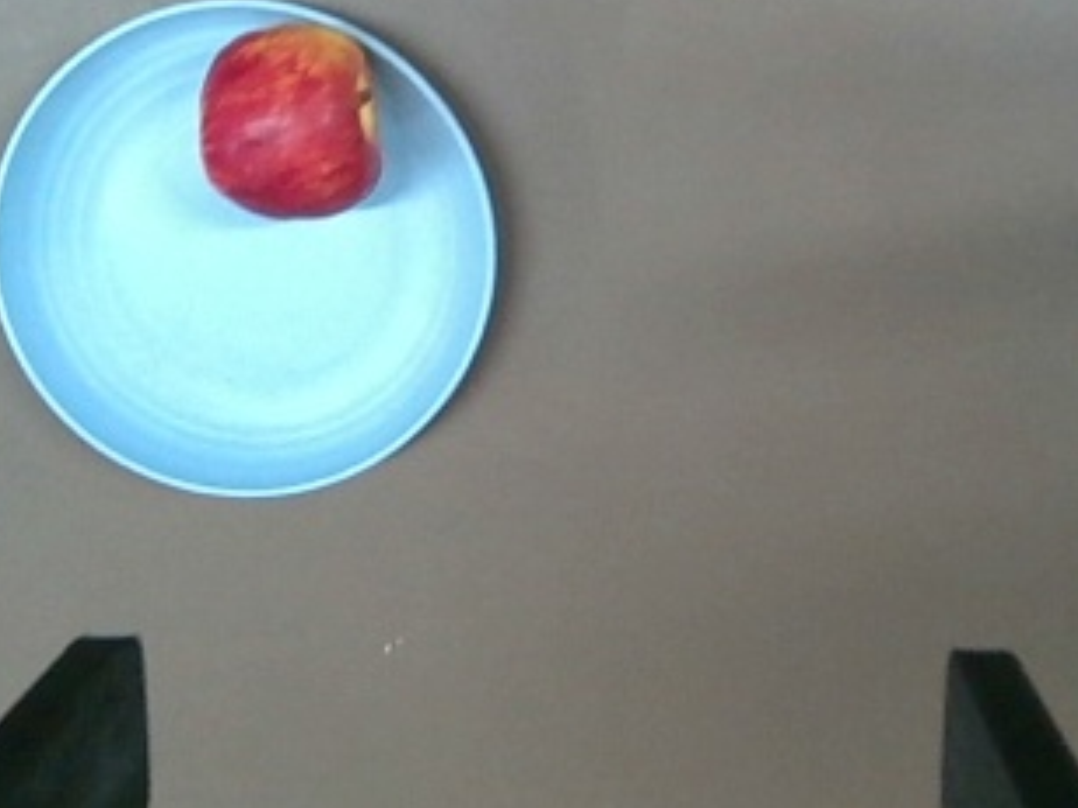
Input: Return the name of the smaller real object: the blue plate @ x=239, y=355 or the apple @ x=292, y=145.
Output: apple
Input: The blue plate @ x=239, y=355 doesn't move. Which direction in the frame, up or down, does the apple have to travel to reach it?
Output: down
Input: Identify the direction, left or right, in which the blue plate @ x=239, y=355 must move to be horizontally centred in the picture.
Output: right
